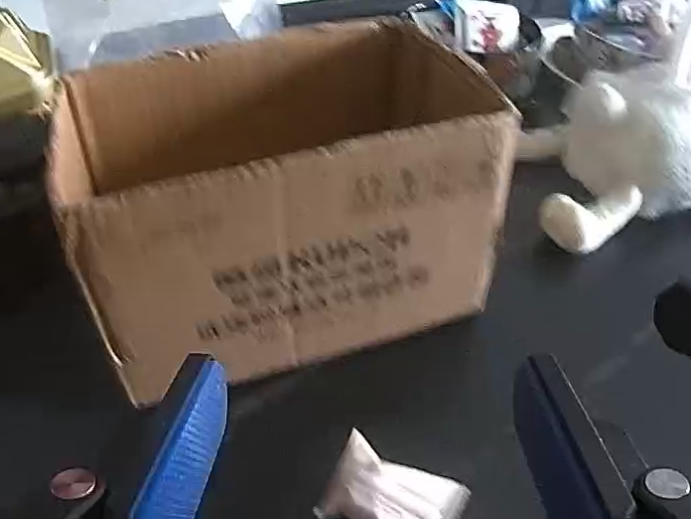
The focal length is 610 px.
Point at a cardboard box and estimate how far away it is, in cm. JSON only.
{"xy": [302, 196], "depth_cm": 28.0}
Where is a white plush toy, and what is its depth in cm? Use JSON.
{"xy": [654, 147], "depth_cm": 44.1}
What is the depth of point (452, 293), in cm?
37.0
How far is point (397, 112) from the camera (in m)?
0.443
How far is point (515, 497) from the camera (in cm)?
30.0
